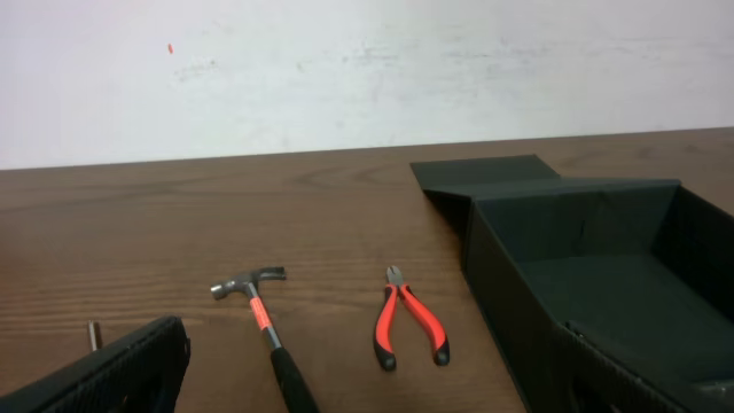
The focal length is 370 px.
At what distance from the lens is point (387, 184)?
20.08 inches

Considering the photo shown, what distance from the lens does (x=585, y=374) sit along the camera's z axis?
0.081 meters

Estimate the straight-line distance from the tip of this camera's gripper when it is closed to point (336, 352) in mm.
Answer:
206

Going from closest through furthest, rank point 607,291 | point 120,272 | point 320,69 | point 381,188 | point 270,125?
point 607,291 → point 120,272 → point 381,188 → point 320,69 → point 270,125

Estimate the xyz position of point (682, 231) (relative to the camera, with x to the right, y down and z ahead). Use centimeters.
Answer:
(28.1, 2.1, 33.1)

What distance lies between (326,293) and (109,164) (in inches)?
18.69

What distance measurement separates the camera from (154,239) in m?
0.418

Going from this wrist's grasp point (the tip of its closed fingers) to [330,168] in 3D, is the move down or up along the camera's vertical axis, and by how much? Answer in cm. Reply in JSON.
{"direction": "up", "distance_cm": 9.3}

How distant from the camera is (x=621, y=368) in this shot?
70mm

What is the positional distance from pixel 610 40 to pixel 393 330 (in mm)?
554

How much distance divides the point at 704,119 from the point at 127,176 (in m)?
0.952

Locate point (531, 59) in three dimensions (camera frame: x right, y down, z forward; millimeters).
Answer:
(244, -225, 560)

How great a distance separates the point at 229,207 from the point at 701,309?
49.0cm

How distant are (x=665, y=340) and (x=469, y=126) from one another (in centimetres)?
40.6

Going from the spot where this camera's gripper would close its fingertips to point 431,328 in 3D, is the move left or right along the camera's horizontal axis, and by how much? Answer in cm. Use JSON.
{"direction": "right", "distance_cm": 4.9}

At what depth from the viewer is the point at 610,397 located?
0.073 meters

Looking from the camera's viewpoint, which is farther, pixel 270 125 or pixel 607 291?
pixel 270 125

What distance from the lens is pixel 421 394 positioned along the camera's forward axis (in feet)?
0.837

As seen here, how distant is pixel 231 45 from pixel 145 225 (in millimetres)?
269

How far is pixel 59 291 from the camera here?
1.141 ft

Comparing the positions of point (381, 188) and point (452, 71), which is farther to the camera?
point (452, 71)

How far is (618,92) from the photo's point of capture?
1.966ft

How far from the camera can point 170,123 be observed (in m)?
0.565

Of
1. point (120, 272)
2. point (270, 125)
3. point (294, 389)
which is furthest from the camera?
point (270, 125)

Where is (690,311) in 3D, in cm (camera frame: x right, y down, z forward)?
(26.6, 8.6, 30.6)

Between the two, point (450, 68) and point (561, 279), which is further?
point (450, 68)

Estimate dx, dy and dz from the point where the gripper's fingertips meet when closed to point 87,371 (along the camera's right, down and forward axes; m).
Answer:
(-0.049, -0.005, -0.030)
